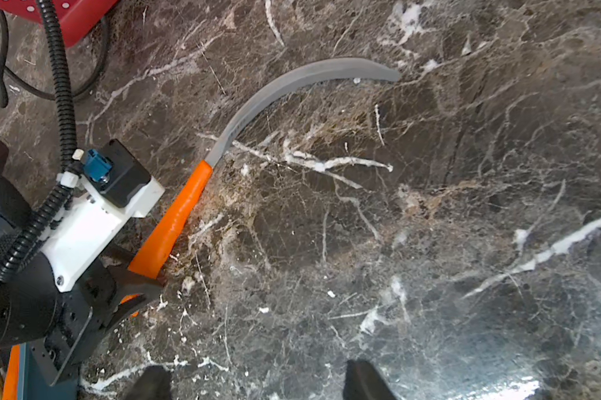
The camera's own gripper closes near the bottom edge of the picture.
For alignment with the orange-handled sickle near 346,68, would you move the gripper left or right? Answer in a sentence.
With the gripper as reference, the orange-handled sickle near 346,68 sits to the right.
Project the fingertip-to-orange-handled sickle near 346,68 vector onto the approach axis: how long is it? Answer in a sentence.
The approach-axis offset between the TCP and the orange-handled sickle near 346,68 is 22.2 cm.
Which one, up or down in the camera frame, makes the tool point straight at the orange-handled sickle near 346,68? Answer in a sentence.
Aiming the end effector at the orange-handled sickle near 346,68 requires, in the camera image, a move up.
